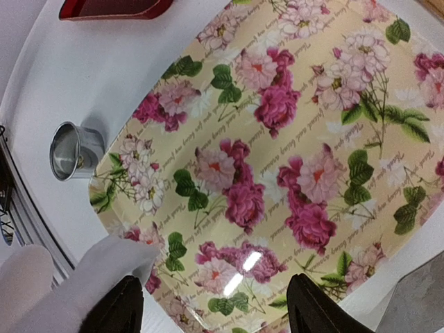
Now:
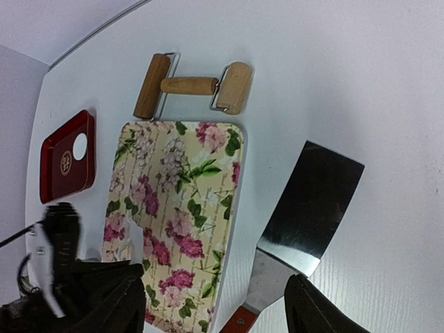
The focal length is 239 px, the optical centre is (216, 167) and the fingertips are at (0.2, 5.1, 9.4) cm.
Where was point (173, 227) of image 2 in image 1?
[300, 174]
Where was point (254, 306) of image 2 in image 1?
out of view
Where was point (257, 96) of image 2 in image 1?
out of view
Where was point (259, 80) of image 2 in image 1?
out of view
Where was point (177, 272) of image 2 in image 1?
[253, 249]
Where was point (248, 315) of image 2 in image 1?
out of view
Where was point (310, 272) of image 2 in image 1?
out of view
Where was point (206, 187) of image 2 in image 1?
[396, 150]
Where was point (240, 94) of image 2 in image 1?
out of view
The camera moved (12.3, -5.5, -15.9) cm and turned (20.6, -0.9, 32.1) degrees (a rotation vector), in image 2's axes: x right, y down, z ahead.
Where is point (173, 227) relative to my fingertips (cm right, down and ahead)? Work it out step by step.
Match in image 1: (300, 174)
Lens distortion: small
Corrected for the turn = (300, 174) rotated by (-20.6, 0.9, -32.1) degrees = (322, 209)
Shift in x = 322 - 173 = 149 px
Pixels from centre = 322 - 216 = 106 px
Depth = (focal length * move right - pixels from centre * move ahead) / shift = (239 * 12.3 - 106 * (-15.9)) / 149 = (2939.7 - (-1685.4)) / 149 = 4625.1 / 149 = 31.0 cm
Right of the camera: about -5.8 cm
Down from the camera: about 8.1 cm
From the fingertips = (right, down, depth) - fingertips = (-5.8, 8.1, 31.0) - (0.2, 5.1, 9.4) = (-6.0, 3.0, 21.6) cm
Between the fingers? no
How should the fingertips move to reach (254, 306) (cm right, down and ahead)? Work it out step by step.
Match in image 1: out of view, so can't triangulate
Depth by eye: about 21.2 cm
Right of the camera: about 3.8 cm
Down from the camera: about 14.1 cm
From the fingertips = (right, down, depth) - fingertips = (3.8, 14.1, 21.2) - (0.2, 5.1, 9.4) = (3.6, 9.0, 11.8) cm
Between the fingers? no
